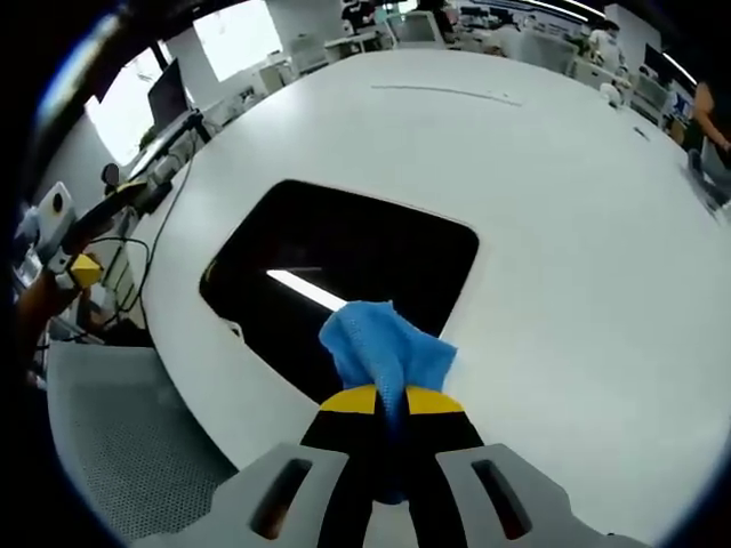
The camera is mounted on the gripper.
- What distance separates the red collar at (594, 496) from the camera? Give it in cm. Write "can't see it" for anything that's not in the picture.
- can't see it
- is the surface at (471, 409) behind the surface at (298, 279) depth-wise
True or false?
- False
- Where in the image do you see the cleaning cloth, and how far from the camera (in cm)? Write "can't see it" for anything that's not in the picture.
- (386, 352), 11 cm
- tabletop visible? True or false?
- True
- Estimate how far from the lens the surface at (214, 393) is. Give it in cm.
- Approx. 15 cm
